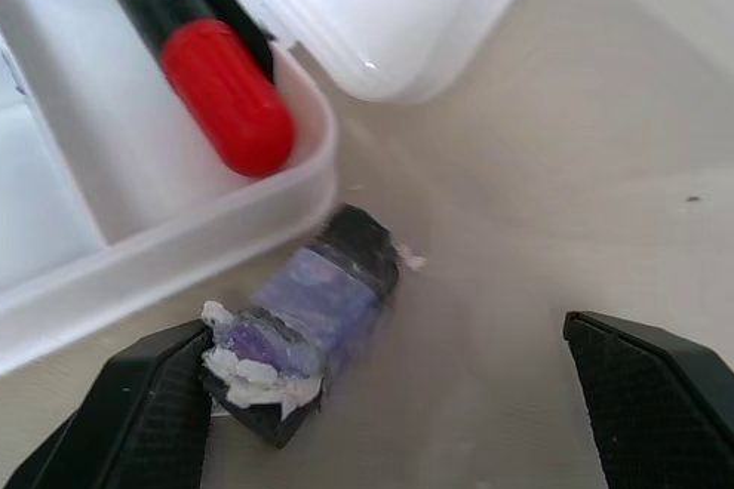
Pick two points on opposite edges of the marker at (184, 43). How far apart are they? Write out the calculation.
Actual size ≈ 1.4 cm
Endpoints: (158, 62), (218, 21)
Size in the image = √((218 − 158)² + (62 − 21)²) = 73 px
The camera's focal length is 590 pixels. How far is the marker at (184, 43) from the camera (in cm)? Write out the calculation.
Depth = focal length × actual size / size in the image = 590 × 1.4 / 73 = 11.3 cm
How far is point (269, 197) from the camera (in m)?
0.096
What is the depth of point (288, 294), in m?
0.093
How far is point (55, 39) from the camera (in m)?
0.133
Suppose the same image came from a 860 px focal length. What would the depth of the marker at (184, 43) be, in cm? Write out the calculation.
Depth = focal length × actual size / size in the image = 860 × 1.4 / 73 = 16.5 cm
